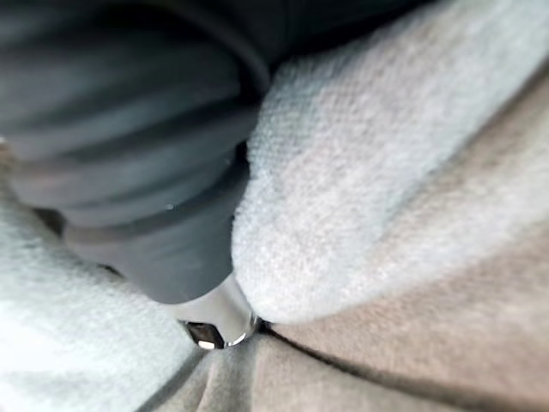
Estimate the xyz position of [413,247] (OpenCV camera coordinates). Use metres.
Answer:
(0.033, 0.007, 0.060)

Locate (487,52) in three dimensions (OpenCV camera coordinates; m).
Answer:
(0.063, -0.047, 0.073)

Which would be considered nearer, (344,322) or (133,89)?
(133,89)

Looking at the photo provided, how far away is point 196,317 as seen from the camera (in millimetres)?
82

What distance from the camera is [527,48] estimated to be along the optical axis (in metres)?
0.07

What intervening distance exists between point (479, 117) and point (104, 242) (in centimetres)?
11.4

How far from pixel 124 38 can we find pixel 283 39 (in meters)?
0.03

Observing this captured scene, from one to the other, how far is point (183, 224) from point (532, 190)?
0.09 m

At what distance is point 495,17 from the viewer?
6.9 cm

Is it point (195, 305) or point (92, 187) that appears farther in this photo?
point (195, 305)

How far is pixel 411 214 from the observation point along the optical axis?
0.243ft

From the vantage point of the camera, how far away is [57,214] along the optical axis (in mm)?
89

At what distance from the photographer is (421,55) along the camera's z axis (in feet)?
0.26

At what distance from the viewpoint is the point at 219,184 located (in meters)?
0.07

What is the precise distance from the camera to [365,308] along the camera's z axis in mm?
69

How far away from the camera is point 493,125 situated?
0.08m

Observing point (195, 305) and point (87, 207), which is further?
point (195, 305)

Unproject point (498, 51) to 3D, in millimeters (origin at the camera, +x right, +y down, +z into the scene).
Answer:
(65, -46, 72)

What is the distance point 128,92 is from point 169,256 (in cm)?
4.0

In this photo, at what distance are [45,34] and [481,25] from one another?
0.338 ft
